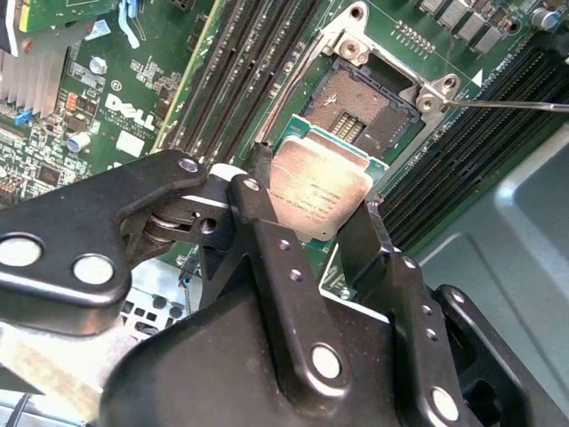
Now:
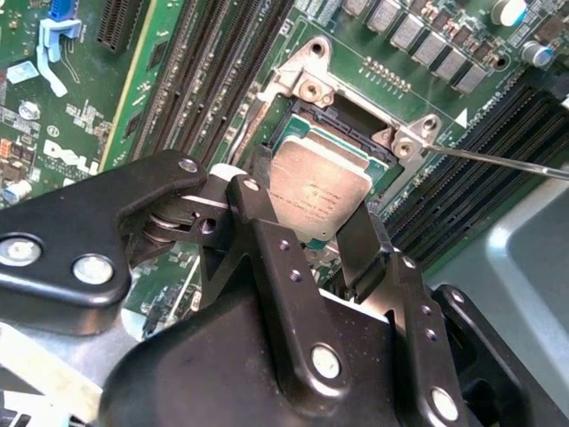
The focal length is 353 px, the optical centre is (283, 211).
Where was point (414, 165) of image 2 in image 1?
[434, 121]
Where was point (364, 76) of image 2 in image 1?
[394, 38]
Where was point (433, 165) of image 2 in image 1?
[451, 121]
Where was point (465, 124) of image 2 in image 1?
[480, 84]
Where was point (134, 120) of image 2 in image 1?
[196, 73]
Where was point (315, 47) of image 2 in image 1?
[354, 11]
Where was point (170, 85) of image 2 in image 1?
[225, 44]
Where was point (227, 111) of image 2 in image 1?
[275, 67]
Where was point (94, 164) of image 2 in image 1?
[150, 117]
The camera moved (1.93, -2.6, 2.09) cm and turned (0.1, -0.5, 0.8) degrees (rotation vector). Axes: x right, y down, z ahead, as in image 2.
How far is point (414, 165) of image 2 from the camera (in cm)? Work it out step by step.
In image 1: (434, 121)
Lens distortion: small
Corrected for the turn = (434, 121) rotated by (-0.1, 0.5, -0.8) degrees = (436, 119)
Parallax in y = 119 − 165 = -46 px
Pixels from centre = 119 − 211 = -92 px
Depth = (focal length × move down − pixels from centre × move ahead) ÷ parallax = (353 × (-2.6) − (-92) × 2.09) ÷ (-46) = (-917.8 − (-192.28)) ÷ (-46) = -725.52 ÷ (-46) = 15.8 cm
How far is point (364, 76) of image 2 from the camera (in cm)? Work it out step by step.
In image 1: (394, 38)
Lens distortion: small
Corrected for the turn = (394, 38) rotated by (-0.1, 0.5, -0.8) degrees = (395, 37)
Parallax in y = 37 − 76 = -39 px
Pixels from centre = 37 − 211 = -174 px
Depth = (focal length × move down − pixels from centre × move ahead) ÷ parallax = (353 × (-2.6) − (-174) × 2.09) ÷ (-39) = (-917.8 − (-363.66)) ÷ (-39) = -554.14 ÷ (-39) = 14.2 cm
